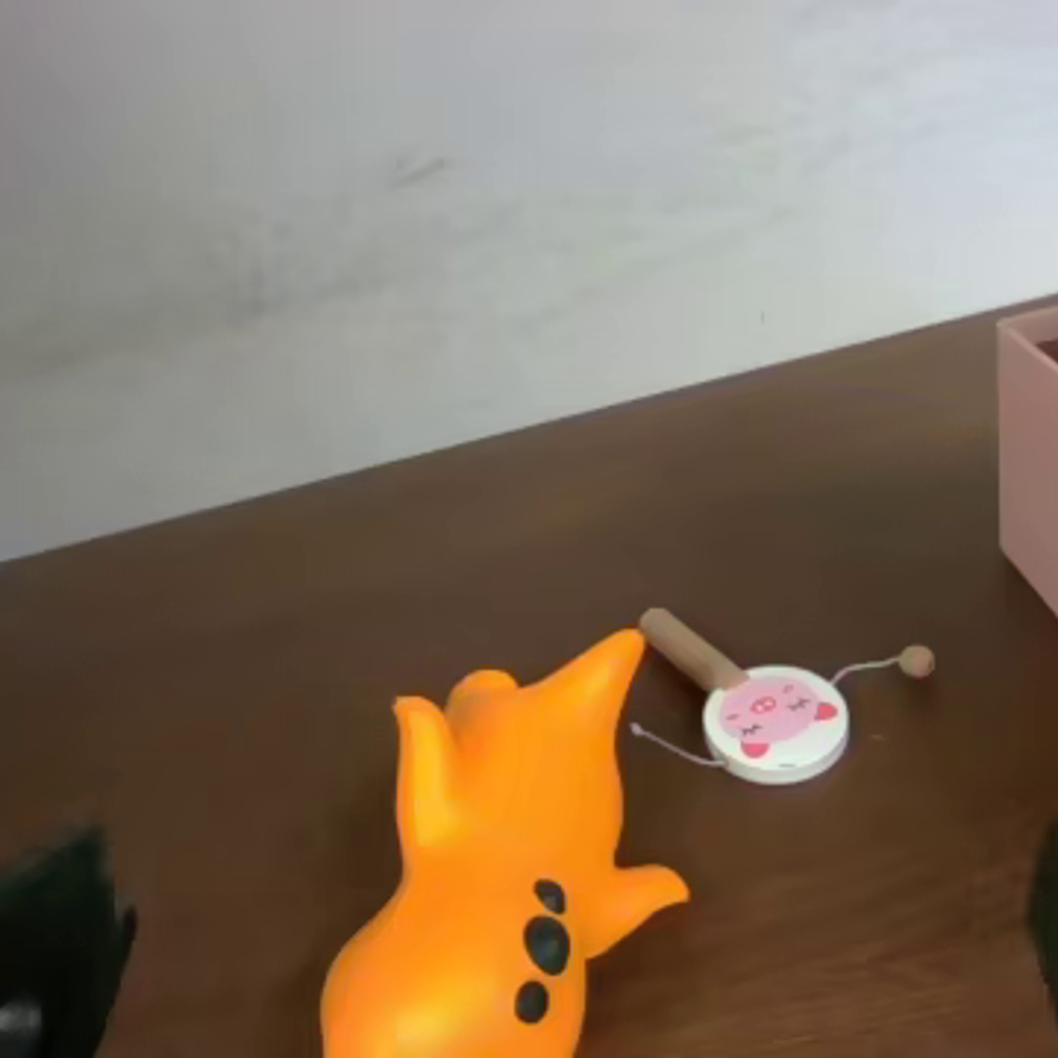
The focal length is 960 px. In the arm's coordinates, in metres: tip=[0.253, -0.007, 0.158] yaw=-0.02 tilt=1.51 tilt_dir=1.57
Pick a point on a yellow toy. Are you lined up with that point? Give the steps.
Yellow toy: at (456, 974)
Where the gripper would land if lowered straight down: below the image
Offset right in the image: about -0.054 m
Offset up in the image: about 0.071 m
Image right, in the arm's axes = (cos(yaw), sin(yaw)) = (cos(-0.02), sin(-0.02)) = (1.000, -0.020)
Image up, in the arm's axes = (-sin(yaw), cos(yaw)) = (0.020, 1.000)
Move = offset right * image right + offset up * image up = -0.054 * (1.000, -0.020) + 0.071 * (0.020, 1.000) = (-0.053, 0.072) m
Target = tip + move = (0.253, -0.007) + (-0.053, 0.072) = (0.200, 0.065) m
Length of the move = sqrt((-0.053)^2 + 0.072^2) = 0.089 m
Lined up (within 0.02 m)? 0.089 >= 0.02, so no
